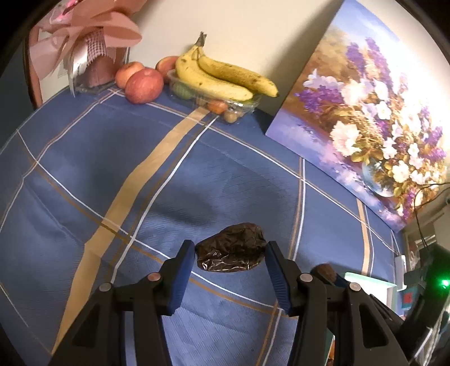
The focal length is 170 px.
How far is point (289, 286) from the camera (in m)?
0.070
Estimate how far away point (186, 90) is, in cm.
27.3
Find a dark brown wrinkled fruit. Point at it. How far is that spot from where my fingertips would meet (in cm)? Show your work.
Where the fingertips would meet: pixel (227, 242), depth ≈ 13.1 cm
Dark brown wrinkled fruit: pixel (231, 254), depth ≈ 11.4 cm
Ahead = object depth - fingertip depth = 11.4 - 13.1 = -1.7 cm
Right of the fingertips ≈ 0.3 cm
Down from the fingertips ≈ 0.4 cm
Total distance = sqrt(ahead^2 + right^2 + down^2) = sqrt((-1.7)^2 + 0.3^2 + 0.4^2) = 1.8 cm
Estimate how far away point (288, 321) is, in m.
0.173
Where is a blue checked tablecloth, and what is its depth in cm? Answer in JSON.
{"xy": [140, 168], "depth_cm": 20.5}
